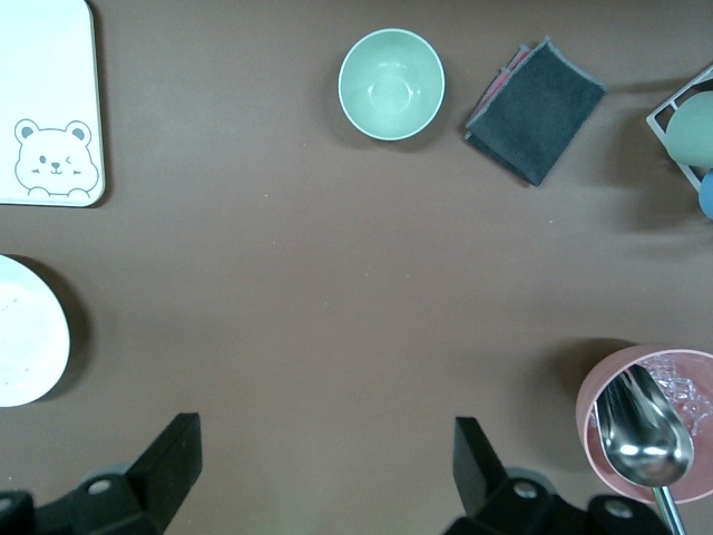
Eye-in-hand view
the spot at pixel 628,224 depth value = 55 centimetres
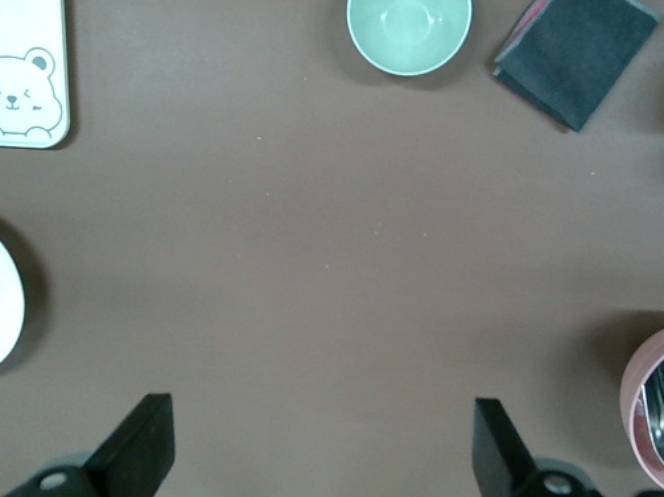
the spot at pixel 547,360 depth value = 59 centimetres
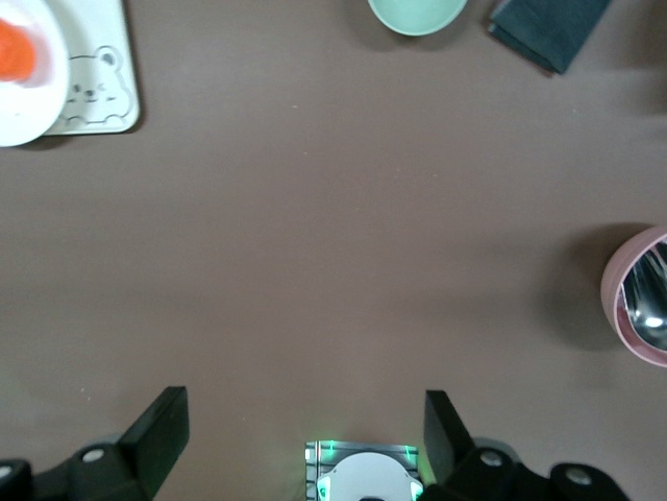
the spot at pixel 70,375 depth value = 69 centimetres
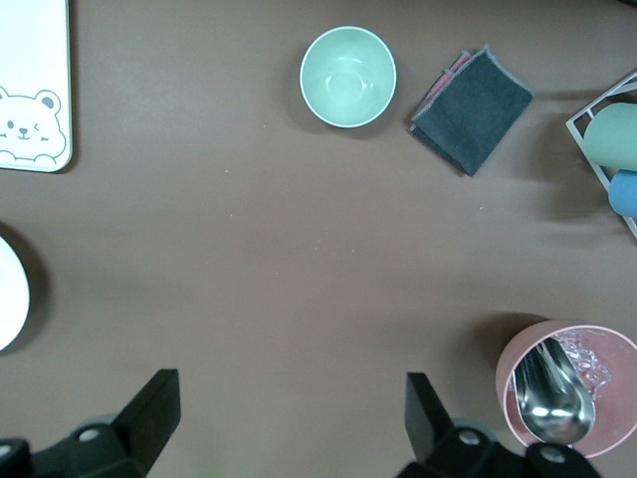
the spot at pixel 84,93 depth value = 53 centimetres
